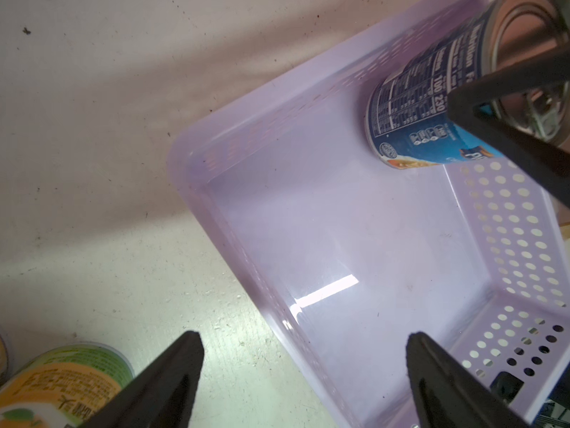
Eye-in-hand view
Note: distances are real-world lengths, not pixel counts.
<question>Can you measure the point at (200,397) to the point at (352,385)?</question>
<answer>~14.4 centimetres</answer>
<question>How far is the point at (548,366) from where the picture was taken?</question>
<answer>~21.7 centimetres</answer>
<question>Quick one: depth of the point at (352,385)?</question>
<answer>~23.9 centimetres</answer>
<question>Looking at this photo, is the point at (200,397) farther from the camera than the point at (519,21)? Yes or no?</question>
<answer>yes</answer>
<question>Am I right that the point at (475,190) is closer to the camera than the point at (306,131), or not? Yes or no?</question>
<answer>no</answer>
<question>What depth does the camera see the point at (261,241) at?</question>
<answer>~20.7 centimetres</answer>
